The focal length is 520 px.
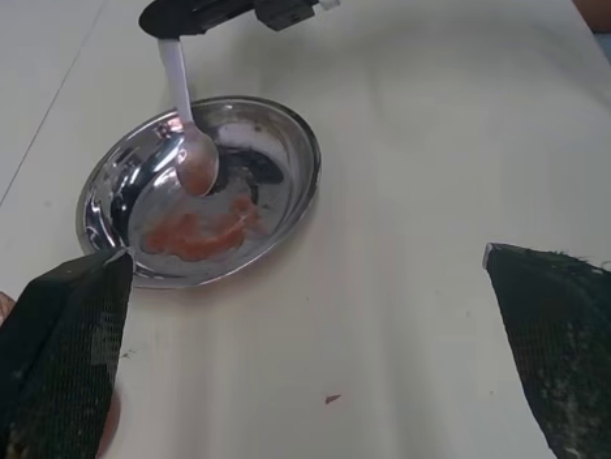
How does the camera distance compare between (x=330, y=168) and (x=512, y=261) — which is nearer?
(x=512, y=261)

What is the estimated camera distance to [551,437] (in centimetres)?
8.3

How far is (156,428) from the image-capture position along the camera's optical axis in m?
0.221

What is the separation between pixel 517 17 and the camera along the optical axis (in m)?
0.358

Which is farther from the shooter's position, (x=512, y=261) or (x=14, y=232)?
(x=14, y=232)

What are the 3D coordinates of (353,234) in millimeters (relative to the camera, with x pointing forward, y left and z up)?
(267, -24, -3)

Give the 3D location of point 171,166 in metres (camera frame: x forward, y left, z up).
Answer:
(0.315, 0.084, 0.039)

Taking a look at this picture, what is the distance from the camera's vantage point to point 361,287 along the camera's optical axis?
0.809 ft

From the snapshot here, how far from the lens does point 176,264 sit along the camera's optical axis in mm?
270

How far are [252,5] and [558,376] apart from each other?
0.859 feet

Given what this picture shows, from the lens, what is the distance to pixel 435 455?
19.7 cm

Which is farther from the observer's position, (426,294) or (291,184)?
(291,184)

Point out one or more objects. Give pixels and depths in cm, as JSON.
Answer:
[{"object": "steel dish", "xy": [282, 183], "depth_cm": 28.8}, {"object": "spoon", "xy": [186, 123], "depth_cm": 31.4}]

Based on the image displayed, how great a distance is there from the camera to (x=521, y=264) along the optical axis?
0.094m

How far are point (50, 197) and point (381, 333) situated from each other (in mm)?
237

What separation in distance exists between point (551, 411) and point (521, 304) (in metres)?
0.018

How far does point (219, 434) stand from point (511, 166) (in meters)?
0.198

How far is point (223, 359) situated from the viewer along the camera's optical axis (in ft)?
0.775
